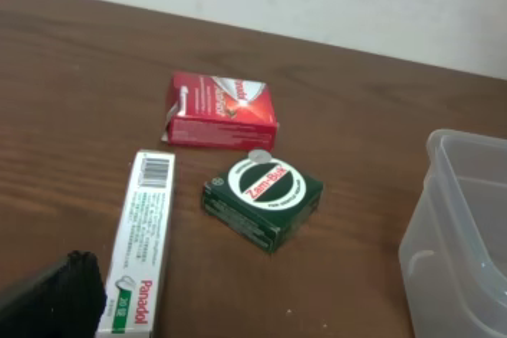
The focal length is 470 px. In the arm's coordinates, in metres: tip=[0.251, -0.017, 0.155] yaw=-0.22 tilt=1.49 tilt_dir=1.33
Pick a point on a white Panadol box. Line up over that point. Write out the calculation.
White Panadol box: at (138, 258)
Spot straight below the gripper: below the picture
Error right in the picture ≈ -0.054 m
Error up in the picture ≈ 0.092 m
Picture right, in the arm's axes = (cos(yaw), sin(yaw)) = (cos(-0.22), sin(-0.22)) = (0.976, -0.218)
Picture up, in the arm's axes = (-sin(yaw), cos(yaw)) = (0.218, 0.976)
Move = error right * picture right + error up * picture up = -0.054 * (0.976, -0.218) + 0.092 * (0.218, 0.976) = (-0.033, 0.102) m
Target = tip + move = (0.251, -0.017) + (-0.033, 0.102) = (0.218, 0.085) m
Length of the move = sqrt((-0.033)^2 + 0.102^2) = 0.107 m
Lined up already (within 0.02 m)? 0.107 >= 0.02, so no
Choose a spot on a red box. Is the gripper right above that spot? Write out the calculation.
Red box: at (220, 108)
Spot straight below the gripper: below the picture
Error right in the picture ≈ -0.041 m
Error up in the picture ≈ 0.266 m
Picture right, in the arm's axes = (cos(yaw), sin(yaw)) = (cos(-0.22), sin(-0.22)) = (0.976, -0.218)
Picture up, in the arm's axes = (-sin(yaw), cos(yaw)) = (0.218, 0.976)
Move = error right * picture right + error up * picture up = -0.041 * (0.976, -0.218) + 0.266 * (0.218, 0.976) = (0.018, 0.269) m
Target = tip + move = (0.251, -0.017) + (0.018, 0.269) = (0.269, 0.252) m
Length of the move = sqrt(0.018^2 + 0.269^2) = 0.270 m
Lined up (within 0.02 m)? 0.270 >= 0.02, so no
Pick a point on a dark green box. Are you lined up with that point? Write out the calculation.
Dark green box: at (262, 197)
Spot straight below the gripper: below the picture
Error right in the picture ≈ 0.003 m
Error up in the picture ≈ 0.178 m
Picture right, in the arm's axes = (cos(yaw), sin(yaw)) = (cos(-0.22), sin(-0.22)) = (0.976, -0.218)
Picture up, in the arm's axes = (-sin(yaw), cos(yaw)) = (0.218, 0.976)
Move = error right * picture right + error up * picture up = 0.003 * (0.976, -0.218) + 0.178 * (0.218, 0.976) = (0.042, 0.173) m
Target = tip + move = (0.251, -0.017) + (0.042, 0.173) = (0.293, 0.156) m
Length of the move = sqrt(0.042^2 + 0.173^2) = 0.178 m
Lined up (within 0.02 m)? 0.178 >= 0.02, so no
